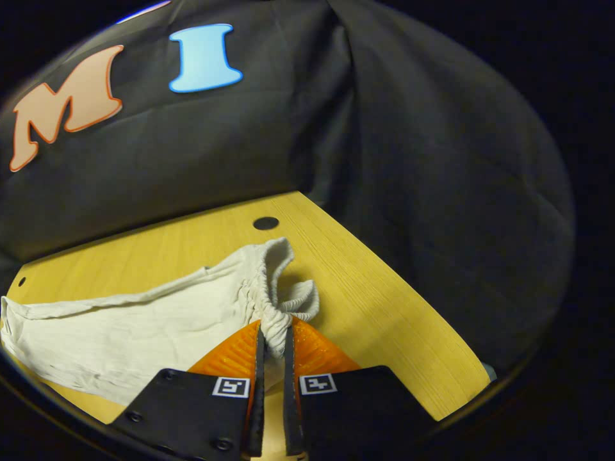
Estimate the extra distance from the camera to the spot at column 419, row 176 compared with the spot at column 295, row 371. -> About 45.5 cm.
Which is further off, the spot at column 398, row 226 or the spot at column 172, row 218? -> The spot at column 398, row 226.
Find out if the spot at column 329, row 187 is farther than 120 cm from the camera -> No.
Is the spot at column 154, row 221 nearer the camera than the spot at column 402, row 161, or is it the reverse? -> The spot at column 154, row 221.
